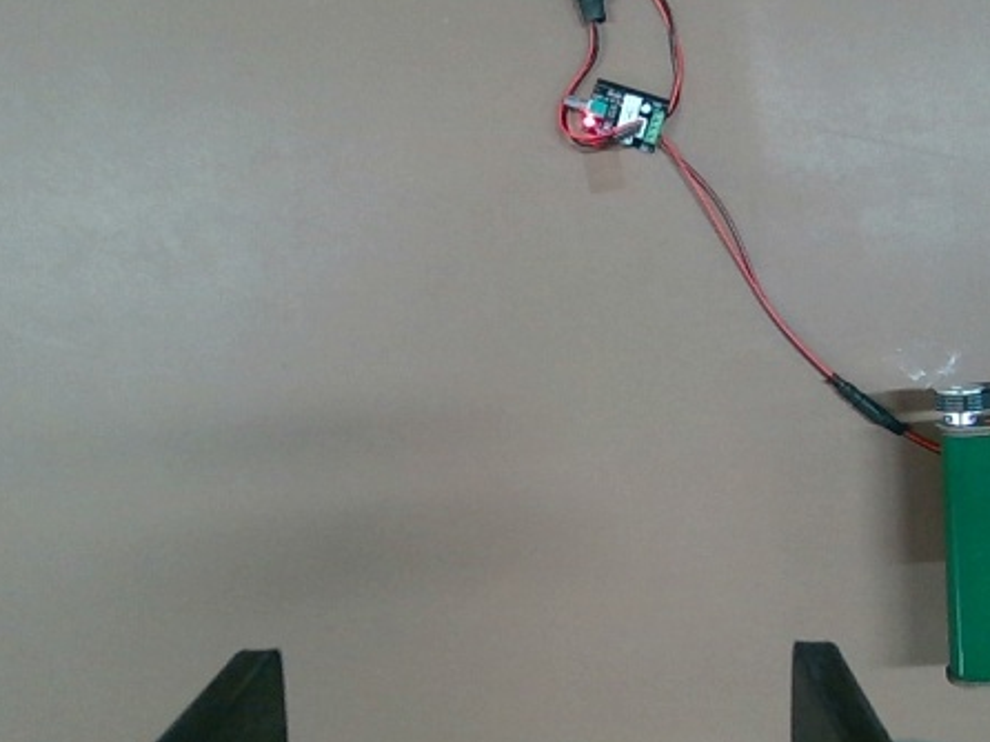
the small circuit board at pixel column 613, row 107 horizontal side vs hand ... right
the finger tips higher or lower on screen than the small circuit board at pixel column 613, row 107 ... lower
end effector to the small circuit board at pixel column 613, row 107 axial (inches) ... 16
